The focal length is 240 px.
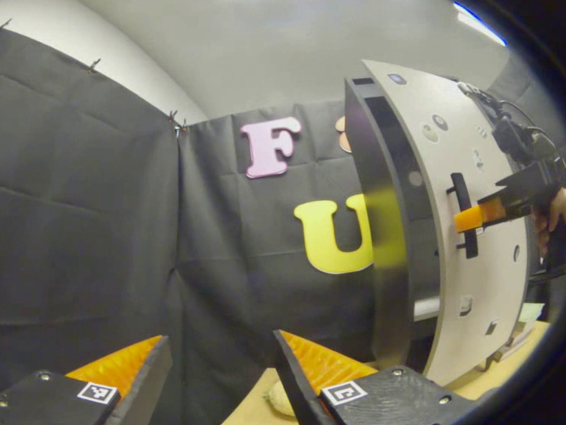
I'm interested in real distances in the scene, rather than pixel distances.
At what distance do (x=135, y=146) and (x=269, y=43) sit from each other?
1.779 metres

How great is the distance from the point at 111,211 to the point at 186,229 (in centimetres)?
33.3

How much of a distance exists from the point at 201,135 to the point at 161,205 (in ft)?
1.539

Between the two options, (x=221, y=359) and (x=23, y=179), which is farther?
(x=221, y=359)

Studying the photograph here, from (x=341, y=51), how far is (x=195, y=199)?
210.6cm

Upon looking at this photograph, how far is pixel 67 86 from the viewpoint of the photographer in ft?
1.494

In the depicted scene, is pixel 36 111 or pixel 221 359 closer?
pixel 36 111

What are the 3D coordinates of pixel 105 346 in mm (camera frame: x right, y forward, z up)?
(-485, 451, -461)

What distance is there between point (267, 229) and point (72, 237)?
0.673 metres

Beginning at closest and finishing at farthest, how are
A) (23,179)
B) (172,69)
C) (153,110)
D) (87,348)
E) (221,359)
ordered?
(23,179) < (87,348) < (221,359) < (153,110) < (172,69)

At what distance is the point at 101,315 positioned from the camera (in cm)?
48.6

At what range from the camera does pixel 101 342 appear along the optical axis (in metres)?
0.446

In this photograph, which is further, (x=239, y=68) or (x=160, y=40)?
(x=239, y=68)

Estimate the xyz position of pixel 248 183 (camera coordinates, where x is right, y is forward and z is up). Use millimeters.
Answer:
(-142, 985, 138)

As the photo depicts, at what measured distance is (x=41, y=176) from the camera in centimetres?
38.4

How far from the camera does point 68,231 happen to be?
17.92 inches

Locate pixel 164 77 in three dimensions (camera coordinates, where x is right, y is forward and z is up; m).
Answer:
(-1.023, 1.736, 1.485)

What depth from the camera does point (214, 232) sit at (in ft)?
2.983

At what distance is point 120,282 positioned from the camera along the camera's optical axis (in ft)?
1.960

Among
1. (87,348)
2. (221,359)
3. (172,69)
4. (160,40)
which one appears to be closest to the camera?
(87,348)

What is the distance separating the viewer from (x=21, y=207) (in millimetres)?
313

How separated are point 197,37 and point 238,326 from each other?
8.038 ft

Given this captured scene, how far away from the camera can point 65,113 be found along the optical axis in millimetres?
465
